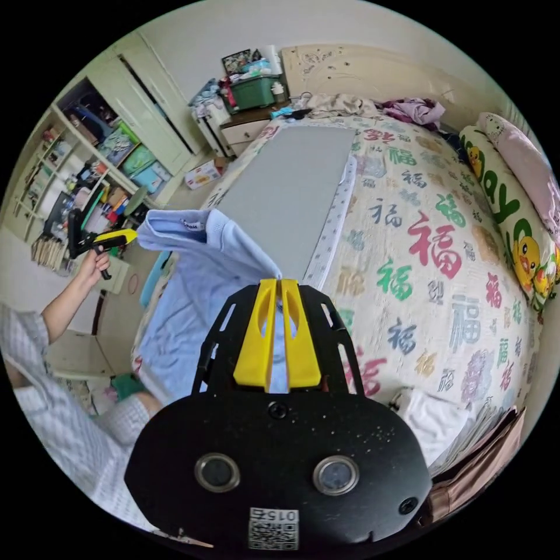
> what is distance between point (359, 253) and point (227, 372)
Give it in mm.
464
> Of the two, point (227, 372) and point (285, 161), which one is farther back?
point (285, 161)
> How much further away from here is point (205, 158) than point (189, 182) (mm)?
255
